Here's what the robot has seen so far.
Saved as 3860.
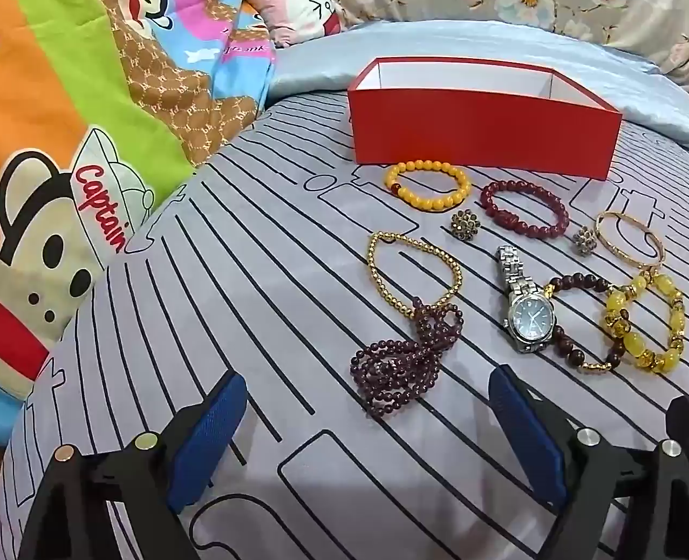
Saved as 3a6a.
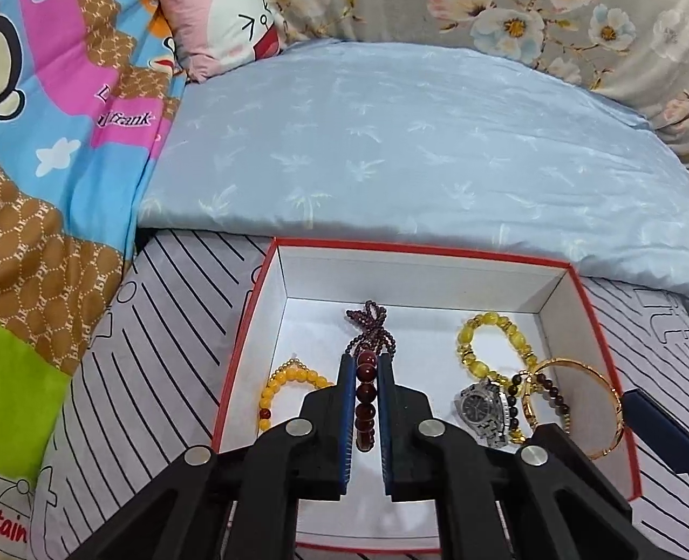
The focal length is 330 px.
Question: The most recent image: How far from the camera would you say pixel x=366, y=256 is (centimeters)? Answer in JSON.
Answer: {"estimate_cm": 22.8}

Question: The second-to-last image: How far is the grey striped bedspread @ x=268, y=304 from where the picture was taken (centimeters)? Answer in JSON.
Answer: {"estimate_cm": 17.5}

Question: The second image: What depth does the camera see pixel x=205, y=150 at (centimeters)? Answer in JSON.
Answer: {"estimate_cm": 36.3}

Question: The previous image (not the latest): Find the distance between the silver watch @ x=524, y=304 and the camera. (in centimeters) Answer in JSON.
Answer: {"estimate_cm": 13.6}

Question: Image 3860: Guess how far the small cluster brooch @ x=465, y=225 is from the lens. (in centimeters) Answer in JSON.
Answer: {"estimate_cm": 18.7}

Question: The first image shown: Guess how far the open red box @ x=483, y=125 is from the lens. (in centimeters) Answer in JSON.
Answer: {"estimate_cm": 21.6}

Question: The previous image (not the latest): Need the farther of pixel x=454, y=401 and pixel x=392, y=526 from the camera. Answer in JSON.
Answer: {"estimate": "pixel x=454, y=401"}

